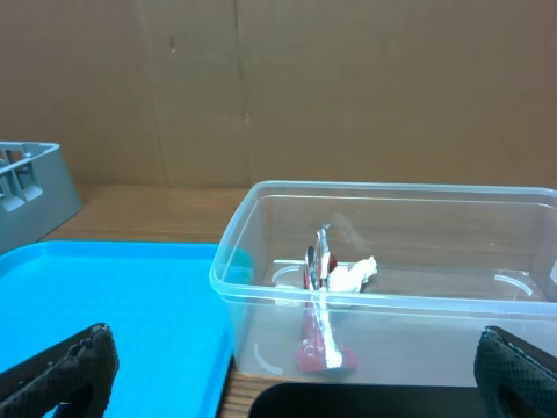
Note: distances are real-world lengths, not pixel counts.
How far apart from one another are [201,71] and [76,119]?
0.241 m

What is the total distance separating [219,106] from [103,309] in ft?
1.131

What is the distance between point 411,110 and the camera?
21.64 inches

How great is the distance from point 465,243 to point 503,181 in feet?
0.812

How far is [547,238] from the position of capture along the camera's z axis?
37.1cm

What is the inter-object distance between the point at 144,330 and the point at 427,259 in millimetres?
302

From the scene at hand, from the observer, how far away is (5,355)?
332 millimetres

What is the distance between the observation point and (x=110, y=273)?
0.434 meters

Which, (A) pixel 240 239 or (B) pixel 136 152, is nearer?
(A) pixel 240 239

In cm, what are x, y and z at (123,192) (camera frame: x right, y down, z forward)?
(-26.5, -2.9, 65.5)

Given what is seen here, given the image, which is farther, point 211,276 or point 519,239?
point 519,239

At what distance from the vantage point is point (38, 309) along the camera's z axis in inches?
15.14

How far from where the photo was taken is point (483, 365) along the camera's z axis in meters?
0.090

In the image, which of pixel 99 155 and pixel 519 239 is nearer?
pixel 519 239

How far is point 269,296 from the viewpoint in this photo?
24.8 cm

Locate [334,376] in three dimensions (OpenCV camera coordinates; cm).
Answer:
(4.4, 13.0, 29.0)

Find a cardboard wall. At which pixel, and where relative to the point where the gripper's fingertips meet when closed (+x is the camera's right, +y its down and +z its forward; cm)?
[391,80], offset (15.9, -21.9, 43.9)

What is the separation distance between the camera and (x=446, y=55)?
50.7cm

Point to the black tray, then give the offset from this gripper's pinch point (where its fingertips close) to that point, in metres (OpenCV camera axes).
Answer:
[297,389], offset (0.009, 0.083, 0.150)
